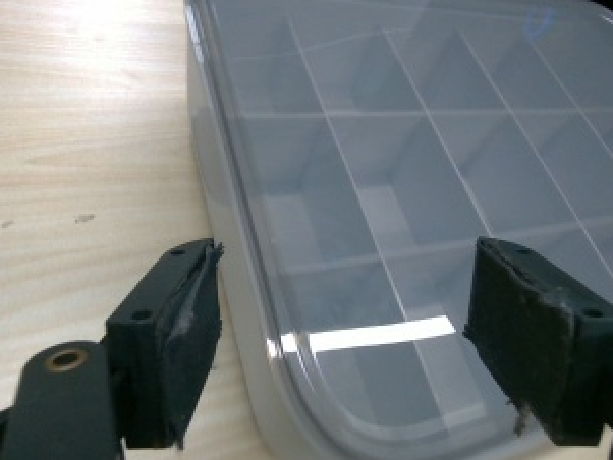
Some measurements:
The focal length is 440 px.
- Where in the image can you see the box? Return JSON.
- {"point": [449, 176]}
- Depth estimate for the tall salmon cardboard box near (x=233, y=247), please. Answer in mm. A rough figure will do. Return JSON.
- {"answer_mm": null}
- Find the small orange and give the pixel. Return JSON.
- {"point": null}
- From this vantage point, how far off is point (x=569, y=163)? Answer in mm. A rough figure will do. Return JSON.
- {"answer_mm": 252}
